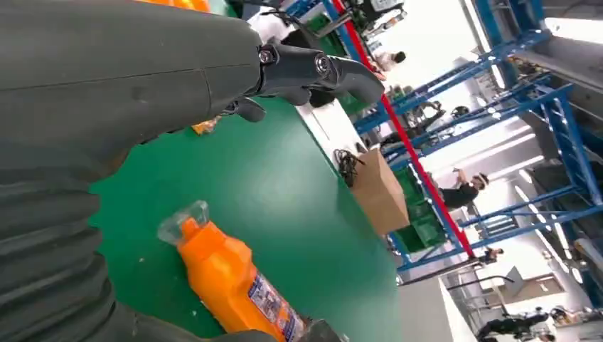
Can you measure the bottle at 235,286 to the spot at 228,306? Somewhere around 2.1 centimetres.
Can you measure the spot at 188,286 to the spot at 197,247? Somewhere around 5.9 centimetres.
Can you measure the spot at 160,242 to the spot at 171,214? Somewhere around 4.1 centimetres.
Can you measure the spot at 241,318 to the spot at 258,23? Somewhere around 87.8 centimetres.
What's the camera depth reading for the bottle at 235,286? I'd say 32.1 centimetres.
